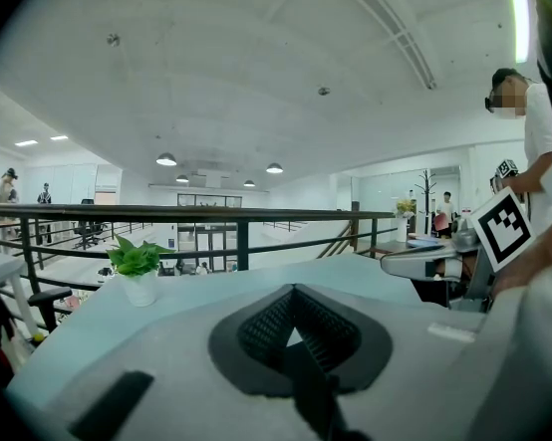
<question>Point x=232, y=238 or point x=406, y=226, which one's closer?</question>
<answer>point x=406, y=226</answer>
<question>I need to know if point x=361, y=213 is closer than 3 m to the camera. Reply YES or NO.</question>
<answer>YES</answer>
<question>How far does point x=349, y=280 lie from the point of view of this shot? (in m)</question>
<answer>0.53</answer>
<question>Compute the depth of point x=339, y=161 in camera coordinates. (in m)</question>
<answer>3.43</answer>
<question>Quick one: depth of point x=317, y=110? (in m)</question>
<answer>3.06</answer>
<question>What's the range from the camera to point x=158, y=161? (in m)</question>
<answer>3.06</answer>
